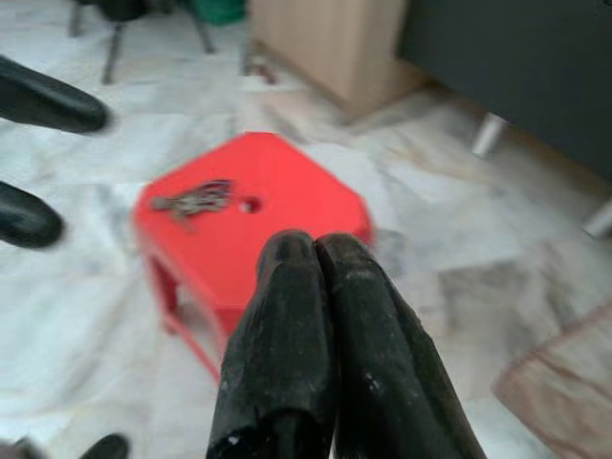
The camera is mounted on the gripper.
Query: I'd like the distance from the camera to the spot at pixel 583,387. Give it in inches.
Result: It's roughly 19in from the lens.
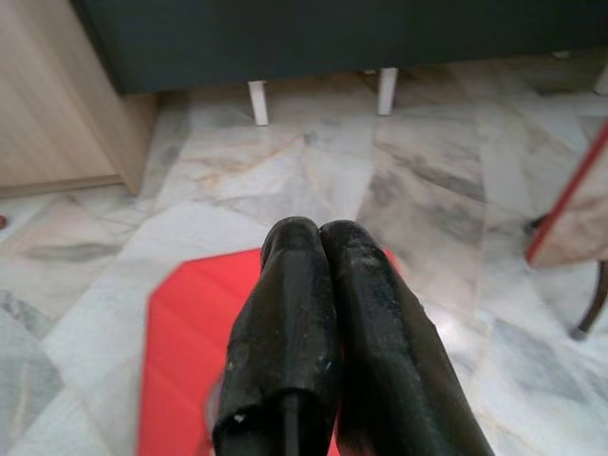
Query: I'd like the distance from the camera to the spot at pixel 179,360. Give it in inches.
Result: It's roughly 14in from the lens.
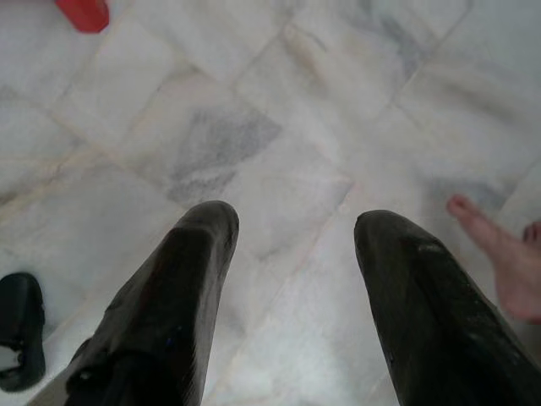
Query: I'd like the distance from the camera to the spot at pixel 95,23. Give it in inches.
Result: It's roughly 27in from the lens.
